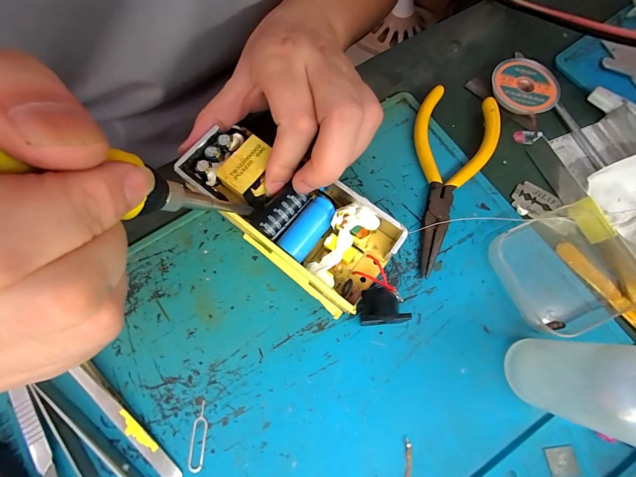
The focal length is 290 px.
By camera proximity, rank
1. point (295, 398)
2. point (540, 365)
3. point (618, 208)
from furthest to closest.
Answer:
1. point (618, 208)
2. point (295, 398)
3. point (540, 365)

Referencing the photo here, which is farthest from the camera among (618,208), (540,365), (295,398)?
(618,208)

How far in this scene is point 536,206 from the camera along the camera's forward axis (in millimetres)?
186

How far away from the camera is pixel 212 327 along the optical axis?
0.169 m

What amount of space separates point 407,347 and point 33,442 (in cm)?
20.3

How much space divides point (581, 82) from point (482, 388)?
223mm

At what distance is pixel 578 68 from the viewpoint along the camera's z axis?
0.213 m

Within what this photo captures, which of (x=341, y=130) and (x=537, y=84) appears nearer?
(x=341, y=130)

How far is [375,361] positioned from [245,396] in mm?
74

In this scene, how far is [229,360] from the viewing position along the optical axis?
0.163 m

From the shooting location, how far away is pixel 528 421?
0.492ft

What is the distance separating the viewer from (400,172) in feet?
0.635

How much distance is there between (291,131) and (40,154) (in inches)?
3.97

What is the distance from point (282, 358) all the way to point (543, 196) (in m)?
0.194

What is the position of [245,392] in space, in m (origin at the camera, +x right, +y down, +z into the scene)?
(-0.040, 0.085, 0.159)

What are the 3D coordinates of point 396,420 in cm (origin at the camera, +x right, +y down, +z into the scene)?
(4.2, 9.7, 15.4)

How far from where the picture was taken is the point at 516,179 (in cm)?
19.5

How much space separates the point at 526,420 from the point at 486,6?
301 millimetres

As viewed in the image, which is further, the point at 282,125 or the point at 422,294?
the point at 422,294

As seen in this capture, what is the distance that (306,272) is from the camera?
0.154 metres

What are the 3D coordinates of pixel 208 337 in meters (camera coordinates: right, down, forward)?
(-0.064, 0.057, 0.167)

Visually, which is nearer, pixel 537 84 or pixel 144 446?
pixel 144 446

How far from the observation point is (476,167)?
188mm
